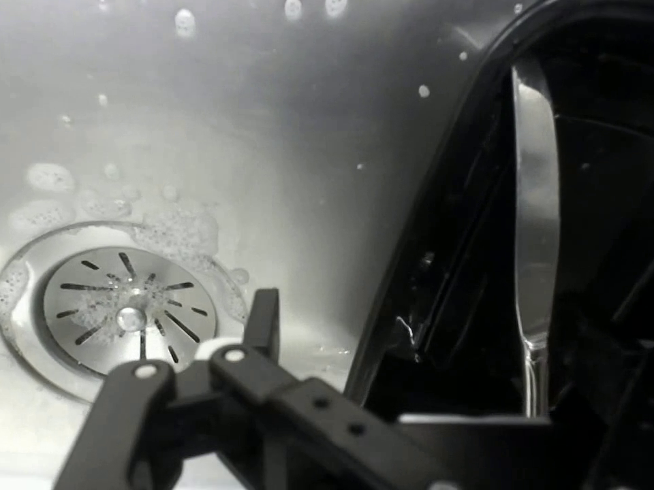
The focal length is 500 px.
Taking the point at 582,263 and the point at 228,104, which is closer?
the point at 228,104

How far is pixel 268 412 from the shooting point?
0.310ft

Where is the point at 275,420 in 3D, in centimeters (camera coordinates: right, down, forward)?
(-1.0, 3.3, 9.3)

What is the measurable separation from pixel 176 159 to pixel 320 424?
14.1cm

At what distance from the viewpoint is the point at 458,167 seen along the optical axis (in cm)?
19.5

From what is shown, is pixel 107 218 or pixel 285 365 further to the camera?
pixel 285 365

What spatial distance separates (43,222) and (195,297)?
70mm

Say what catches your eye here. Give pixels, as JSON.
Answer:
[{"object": "silver butter knife", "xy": [537, 205]}, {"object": "black lunchbox", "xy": [408, 234]}]

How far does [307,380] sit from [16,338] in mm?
198

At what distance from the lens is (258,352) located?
0.388 ft

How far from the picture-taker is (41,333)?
23.7 cm

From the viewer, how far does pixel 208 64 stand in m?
0.179

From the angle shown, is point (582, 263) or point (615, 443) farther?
point (582, 263)

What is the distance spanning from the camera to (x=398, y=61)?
0.181 meters

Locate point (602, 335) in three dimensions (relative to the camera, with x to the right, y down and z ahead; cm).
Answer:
(7.3, 2.4, 13.3)

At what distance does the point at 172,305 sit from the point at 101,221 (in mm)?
50

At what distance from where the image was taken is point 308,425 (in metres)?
0.085

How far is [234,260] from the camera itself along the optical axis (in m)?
0.223
